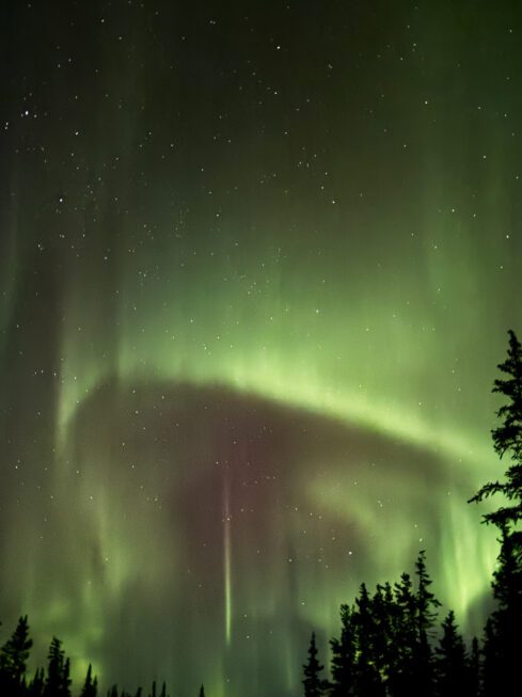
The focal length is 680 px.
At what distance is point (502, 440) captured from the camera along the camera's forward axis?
85.3 ft

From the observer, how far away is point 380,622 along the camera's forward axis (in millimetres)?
53846

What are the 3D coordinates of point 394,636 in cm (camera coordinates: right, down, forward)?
(1021, 2219, 5237)

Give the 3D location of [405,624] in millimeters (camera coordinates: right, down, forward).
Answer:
(11103, 21430, 52797)

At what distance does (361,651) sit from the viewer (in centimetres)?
5751

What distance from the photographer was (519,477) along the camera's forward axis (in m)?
24.8

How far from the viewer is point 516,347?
2729cm

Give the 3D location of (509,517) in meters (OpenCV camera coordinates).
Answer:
(8.79, 6.02, 24.60)

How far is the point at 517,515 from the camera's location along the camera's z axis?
24.5 m

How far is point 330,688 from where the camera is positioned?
68592 millimetres

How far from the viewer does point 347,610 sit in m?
72.9

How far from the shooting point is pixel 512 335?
27737 millimetres
